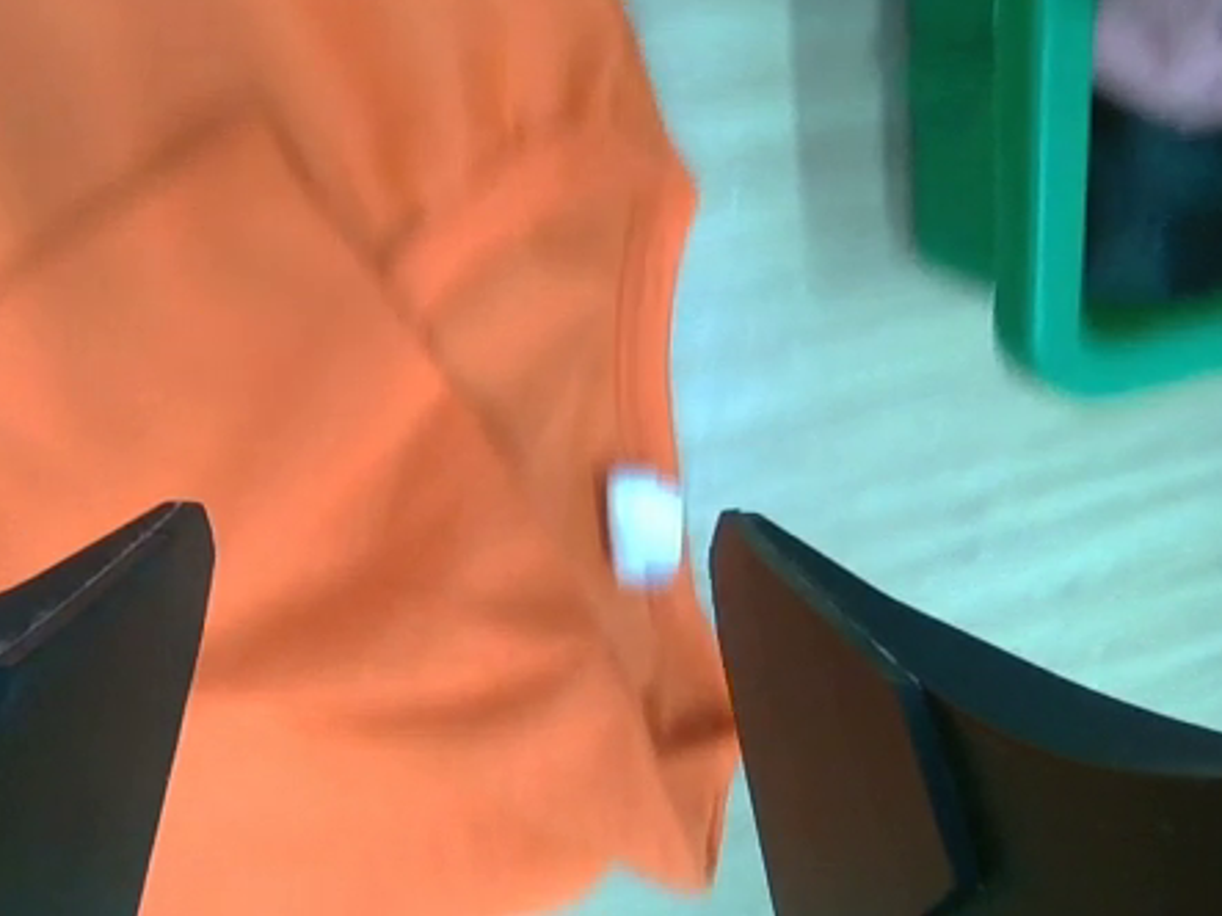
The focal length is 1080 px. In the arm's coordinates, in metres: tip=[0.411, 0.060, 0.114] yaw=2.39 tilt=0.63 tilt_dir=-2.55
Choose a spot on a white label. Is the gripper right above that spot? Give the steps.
White label: pixel (635, 522)
Going straight down, the gripper lands at: (390, 370)
Error right in the picture ≈ 0.059 m
Error up in the picture ≈ -0.039 m
Picture right, in the arm's axes = (cos(yaw), sin(yaw)) = (cos(2.39), sin(2.39)) = (-0.731, 0.683)
Picture up, in the arm's axes = (-sin(yaw), cos(yaw)) = (-0.683, -0.731)
Move = error right × picture right + error up × picture up = 0.059 × (-0.731, 0.683) + (-0.039) × (-0.683, -0.731) = (-0.016, 0.069) m
Goal = tip + move = (0.411, 0.060) + (-0.016, 0.069) = (0.395, 0.129) m
Distance to move = √((-0.016)² + 0.069²) = 0.071 m
Lined up (within 0.02 m)? 0.071 ≥ 0.02, so no
